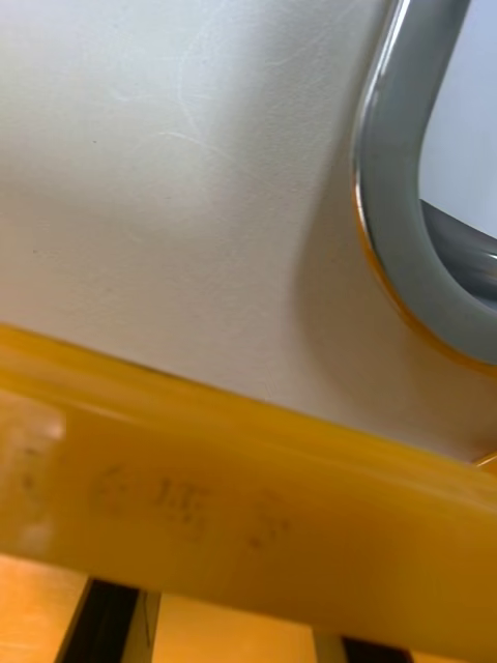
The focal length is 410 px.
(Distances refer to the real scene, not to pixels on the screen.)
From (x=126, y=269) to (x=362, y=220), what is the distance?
0.056 meters

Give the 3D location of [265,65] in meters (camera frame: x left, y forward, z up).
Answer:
(-0.006, 0.094, 0.060)

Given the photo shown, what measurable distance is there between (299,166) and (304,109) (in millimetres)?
13

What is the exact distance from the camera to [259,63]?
9.4 cm

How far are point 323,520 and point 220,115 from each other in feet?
0.294

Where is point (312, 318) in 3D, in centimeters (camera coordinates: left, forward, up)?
(-1.9, 10.3, 0.1)

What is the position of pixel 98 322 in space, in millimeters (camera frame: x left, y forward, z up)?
(34, 100, 0)

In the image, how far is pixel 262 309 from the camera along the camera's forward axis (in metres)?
0.102

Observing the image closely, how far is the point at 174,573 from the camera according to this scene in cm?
3.5

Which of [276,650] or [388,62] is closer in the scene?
[388,62]

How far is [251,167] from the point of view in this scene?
9.7 centimetres

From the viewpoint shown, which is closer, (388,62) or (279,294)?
(388,62)

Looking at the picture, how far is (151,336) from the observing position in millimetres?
101

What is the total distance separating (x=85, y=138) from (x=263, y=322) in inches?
2.38

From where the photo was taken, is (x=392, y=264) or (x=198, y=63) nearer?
(x=392, y=264)

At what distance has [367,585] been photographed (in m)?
0.037

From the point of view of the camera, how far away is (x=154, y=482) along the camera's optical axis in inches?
1.33

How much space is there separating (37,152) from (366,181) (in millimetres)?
74

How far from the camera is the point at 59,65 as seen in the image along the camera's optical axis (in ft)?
0.299

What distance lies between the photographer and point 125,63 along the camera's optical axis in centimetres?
9.2

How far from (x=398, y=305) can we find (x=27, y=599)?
0.384ft
